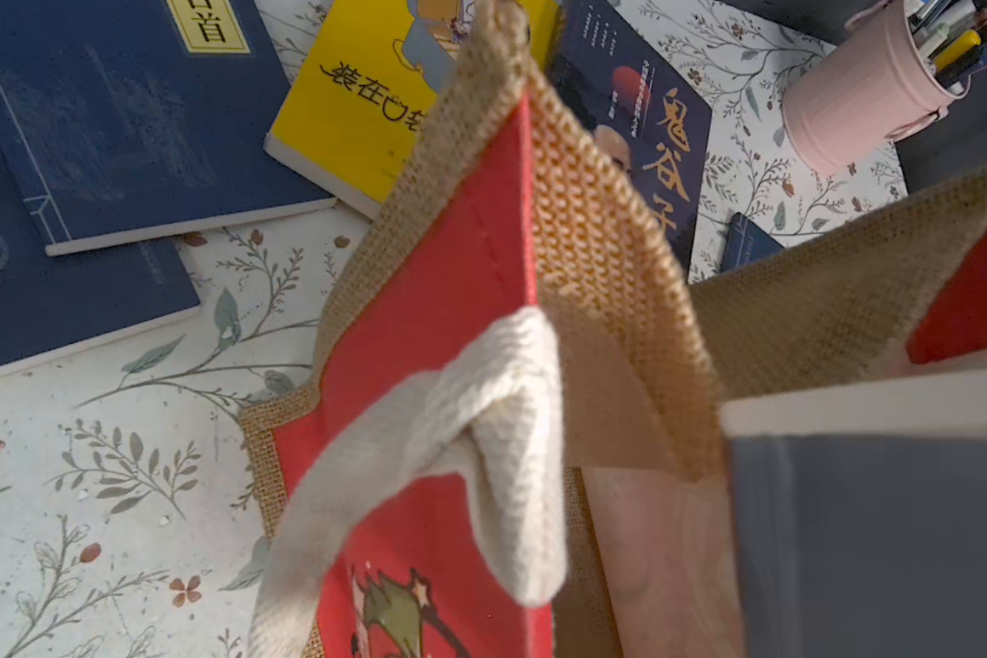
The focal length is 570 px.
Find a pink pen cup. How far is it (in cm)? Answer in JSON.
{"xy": [867, 99], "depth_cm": 48.4}
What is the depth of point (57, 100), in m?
0.242
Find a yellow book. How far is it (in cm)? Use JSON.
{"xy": [379, 66], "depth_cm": 32.3}
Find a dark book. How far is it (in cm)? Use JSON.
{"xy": [641, 109], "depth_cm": 41.7}
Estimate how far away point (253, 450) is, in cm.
26.6
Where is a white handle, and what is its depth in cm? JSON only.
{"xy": [470, 418], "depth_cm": 7.9}
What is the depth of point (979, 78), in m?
0.597
